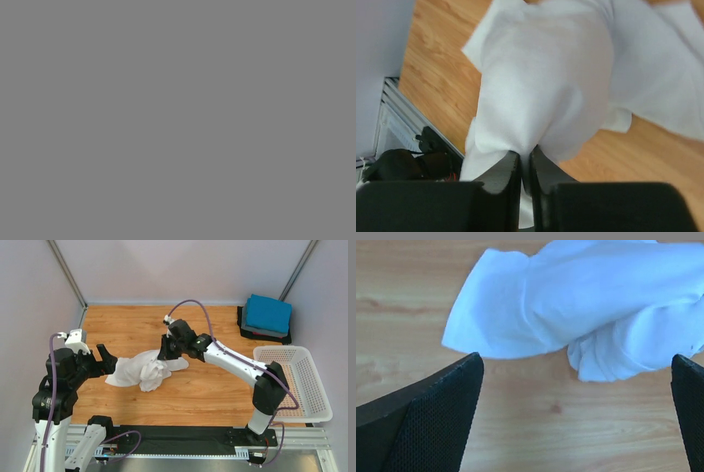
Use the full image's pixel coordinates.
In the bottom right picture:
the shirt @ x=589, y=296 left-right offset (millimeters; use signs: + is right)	12
